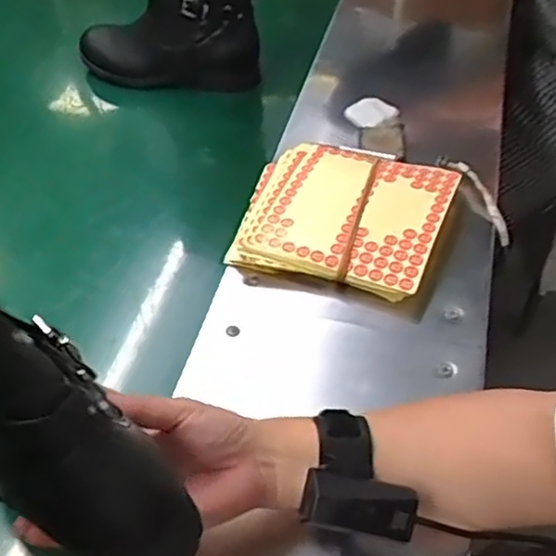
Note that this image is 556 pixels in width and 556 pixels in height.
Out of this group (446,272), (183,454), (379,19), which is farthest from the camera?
(379,19)

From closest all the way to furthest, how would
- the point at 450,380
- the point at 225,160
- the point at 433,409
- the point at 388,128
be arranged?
the point at 433,409 → the point at 450,380 → the point at 388,128 → the point at 225,160

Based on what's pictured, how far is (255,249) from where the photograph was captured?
0.64 meters

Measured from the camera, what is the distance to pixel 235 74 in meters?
0.90

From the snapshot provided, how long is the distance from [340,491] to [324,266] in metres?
0.26

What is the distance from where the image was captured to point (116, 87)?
925mm

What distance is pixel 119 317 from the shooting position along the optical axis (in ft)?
2.28

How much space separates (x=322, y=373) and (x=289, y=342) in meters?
0.04

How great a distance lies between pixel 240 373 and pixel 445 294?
0.675 ft

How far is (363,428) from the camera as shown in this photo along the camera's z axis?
18.17 inches

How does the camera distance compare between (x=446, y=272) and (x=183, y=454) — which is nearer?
(x=183, y=454)

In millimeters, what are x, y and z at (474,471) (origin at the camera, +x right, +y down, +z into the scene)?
(133, 130, 464)

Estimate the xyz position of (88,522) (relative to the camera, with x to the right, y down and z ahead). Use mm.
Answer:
(-90, 116, 327)

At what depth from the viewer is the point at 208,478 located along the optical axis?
437 mm

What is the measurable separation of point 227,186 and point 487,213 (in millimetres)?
453

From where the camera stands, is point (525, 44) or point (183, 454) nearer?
point (183, 454)

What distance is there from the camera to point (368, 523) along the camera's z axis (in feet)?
1.36

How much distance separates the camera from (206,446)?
0.43 m

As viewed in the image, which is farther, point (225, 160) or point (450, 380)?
point (225, 160)

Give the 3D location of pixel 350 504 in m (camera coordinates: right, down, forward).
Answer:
(0.043, 0.135, 0.411)

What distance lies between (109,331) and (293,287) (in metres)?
0.19

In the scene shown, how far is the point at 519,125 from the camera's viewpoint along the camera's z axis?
1164 millimetres

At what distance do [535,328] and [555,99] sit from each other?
1.987 ft
